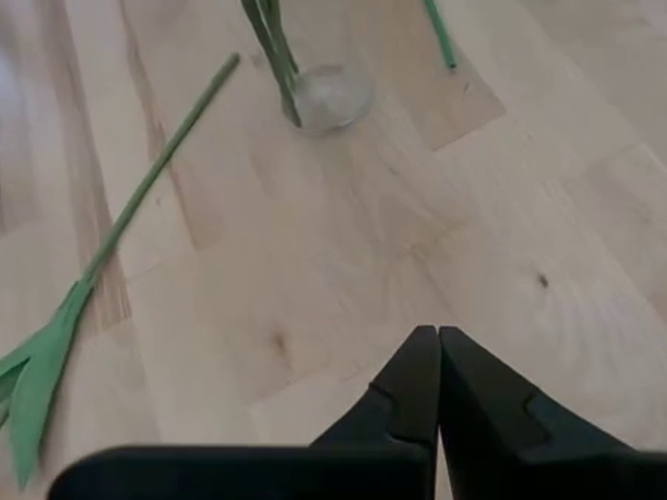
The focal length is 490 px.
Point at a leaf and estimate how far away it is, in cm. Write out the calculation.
Position in the image: (39, 377)
Endpoints: (13, 464), (67, 296)
Apparent size = √((67 - 13)² + (464 - 296)²) = 176 px
Actual size ≈ 9.0 cm
Distance from the camera = focal length · actual size / apparent size = 490 · 9.0 / 176 = 25.1 cm
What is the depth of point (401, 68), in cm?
29.5
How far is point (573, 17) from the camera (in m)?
0.283
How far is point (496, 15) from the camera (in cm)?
29.5
